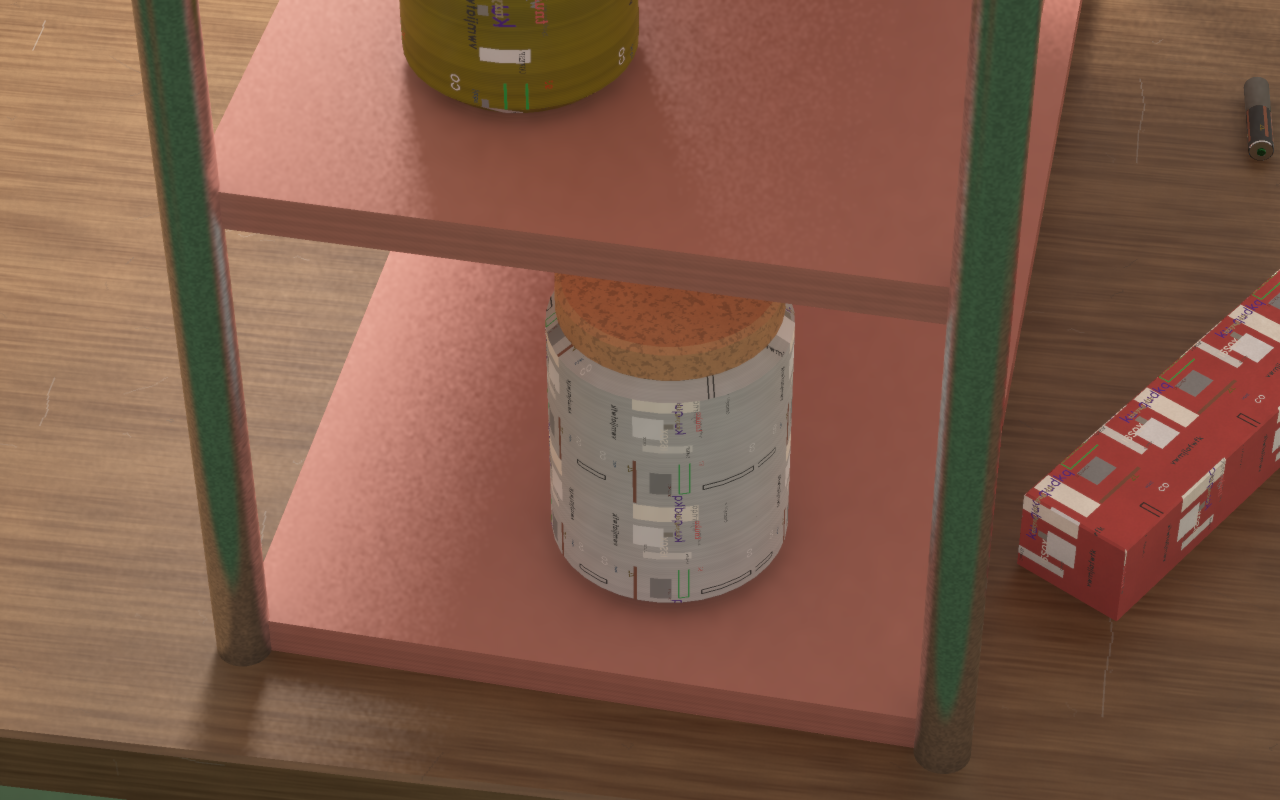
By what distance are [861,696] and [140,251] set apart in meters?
0.38

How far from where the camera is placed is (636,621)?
3.805 feet

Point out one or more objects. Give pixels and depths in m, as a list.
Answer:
- battery (1258, 118): 1.374 m

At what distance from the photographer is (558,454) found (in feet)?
3.75

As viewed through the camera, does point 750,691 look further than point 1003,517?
No

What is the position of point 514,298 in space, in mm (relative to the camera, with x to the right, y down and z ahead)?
(-49, -39, 1286)

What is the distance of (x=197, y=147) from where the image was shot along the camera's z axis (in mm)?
1011

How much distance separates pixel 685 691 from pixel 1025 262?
0.852 feet

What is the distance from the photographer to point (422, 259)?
51.33 inches

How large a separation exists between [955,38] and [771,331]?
0.11 metres

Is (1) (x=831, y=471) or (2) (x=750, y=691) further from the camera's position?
(1) (x=831, y=471)

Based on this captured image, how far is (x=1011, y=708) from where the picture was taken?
1.15 m

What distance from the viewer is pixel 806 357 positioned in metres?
1.26

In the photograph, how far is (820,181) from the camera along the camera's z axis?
1033 millimetres

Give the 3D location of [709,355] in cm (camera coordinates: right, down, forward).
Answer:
(2.3, -1.5, 108.7)

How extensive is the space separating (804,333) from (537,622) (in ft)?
0.59

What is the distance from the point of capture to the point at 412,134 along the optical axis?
3.448 feet

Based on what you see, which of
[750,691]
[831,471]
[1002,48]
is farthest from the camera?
[831,471]
